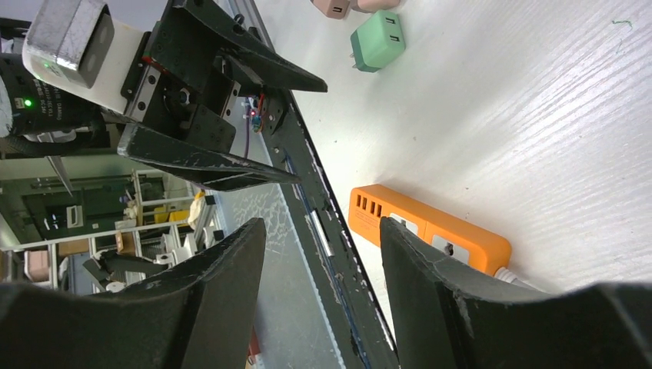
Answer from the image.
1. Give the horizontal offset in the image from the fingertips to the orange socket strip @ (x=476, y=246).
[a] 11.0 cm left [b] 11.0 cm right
b
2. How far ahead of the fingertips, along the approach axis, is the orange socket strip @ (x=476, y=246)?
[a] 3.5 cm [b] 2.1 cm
a
